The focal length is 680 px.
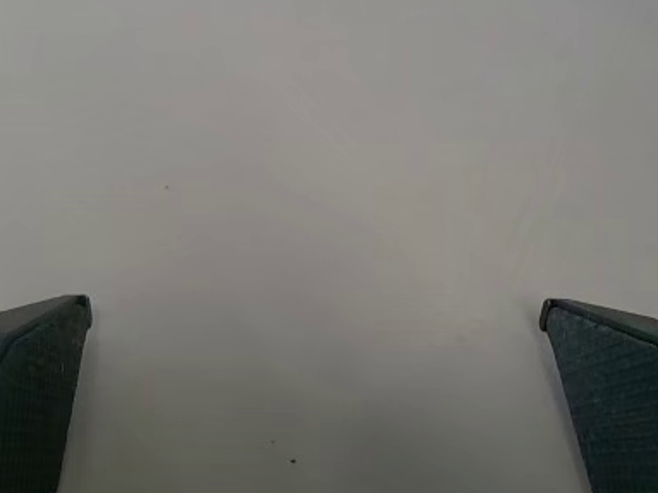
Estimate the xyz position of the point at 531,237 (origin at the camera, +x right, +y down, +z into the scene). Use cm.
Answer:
(3.6, -0.1, 12.4)

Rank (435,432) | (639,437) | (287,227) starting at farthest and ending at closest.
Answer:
1. (287,227)
2. (435,432)
3. (639,437)

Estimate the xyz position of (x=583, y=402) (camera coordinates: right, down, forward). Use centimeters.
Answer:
(3.2, 2.0, 8.9)

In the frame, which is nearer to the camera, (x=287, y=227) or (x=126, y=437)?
(x=126, y=437)

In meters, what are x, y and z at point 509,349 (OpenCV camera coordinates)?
(0.028, 0.016, 0.107)

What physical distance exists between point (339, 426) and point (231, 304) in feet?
0.086

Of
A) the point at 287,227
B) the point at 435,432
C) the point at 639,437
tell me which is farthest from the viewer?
the point at 287,227

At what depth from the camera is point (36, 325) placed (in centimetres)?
7.7

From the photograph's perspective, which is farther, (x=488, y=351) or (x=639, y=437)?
(x=488, y=351)

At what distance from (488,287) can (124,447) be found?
63mm

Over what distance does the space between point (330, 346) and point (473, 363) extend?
2.2 centimetres

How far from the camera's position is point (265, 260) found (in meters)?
0.116

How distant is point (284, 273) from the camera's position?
11.4 cm

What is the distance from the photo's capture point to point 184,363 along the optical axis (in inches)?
3.94

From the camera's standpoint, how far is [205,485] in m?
0.089

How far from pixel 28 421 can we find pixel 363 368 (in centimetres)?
4.9

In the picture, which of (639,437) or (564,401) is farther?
(564,401)

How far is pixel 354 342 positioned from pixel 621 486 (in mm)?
41

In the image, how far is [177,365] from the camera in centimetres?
10.0

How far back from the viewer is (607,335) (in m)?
0.087

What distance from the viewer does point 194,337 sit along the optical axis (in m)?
0.103

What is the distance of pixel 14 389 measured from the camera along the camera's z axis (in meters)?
0.069
